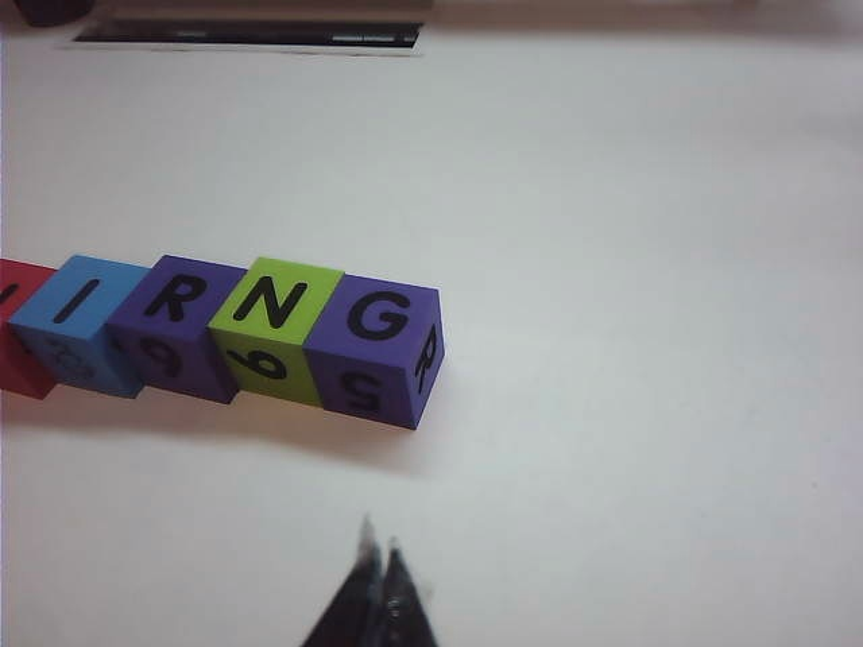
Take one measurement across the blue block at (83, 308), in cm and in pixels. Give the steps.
Real size ≈ 6.9 cm
Edges: (70, 385), (92, 257)
Size in the image = sqrt((92 - 70)^2 + (385 - 257)^2) = 130 px
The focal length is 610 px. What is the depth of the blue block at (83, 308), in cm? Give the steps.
Depth = focal length * real size / size in the image = 610 * 6.9 / 130 = 32.4 cm
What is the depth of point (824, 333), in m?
0.33
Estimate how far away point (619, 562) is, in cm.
25.2
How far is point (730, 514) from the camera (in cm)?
26.3
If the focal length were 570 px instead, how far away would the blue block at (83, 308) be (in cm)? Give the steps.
Depth = focal length * real size / size in the image = 570 * 6.9 / 130 = 30.3 cm
